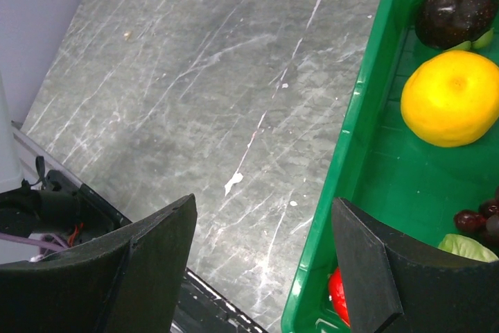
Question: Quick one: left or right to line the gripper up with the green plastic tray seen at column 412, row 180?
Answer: Right.

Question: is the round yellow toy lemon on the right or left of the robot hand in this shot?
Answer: Right.

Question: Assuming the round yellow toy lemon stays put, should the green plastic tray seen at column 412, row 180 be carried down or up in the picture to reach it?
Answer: Up.

